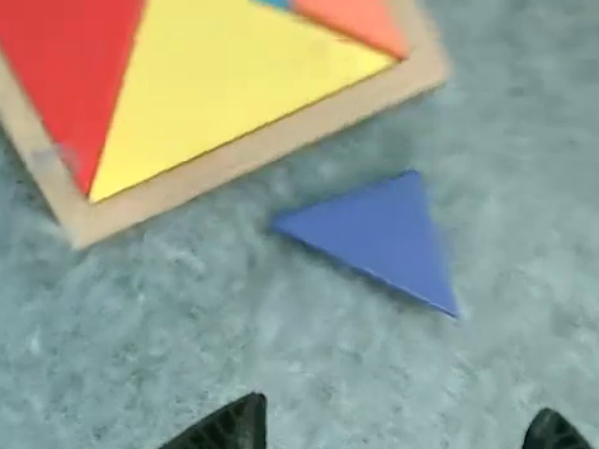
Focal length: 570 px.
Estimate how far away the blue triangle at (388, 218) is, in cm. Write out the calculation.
Actual size ~ 3.4 cm
Endpoints: (363, 272), (411, 172)
Size in pixels = sqrt((411 - 363)**2 + (272 - 172)**2) = 111 px
Distance from the camera = focal length * actual size / size in pixels = 570 * 3.4 / 111 = 17.5 cm
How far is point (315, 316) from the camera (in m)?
0.18
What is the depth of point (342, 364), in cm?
18.8
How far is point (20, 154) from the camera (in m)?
0.16
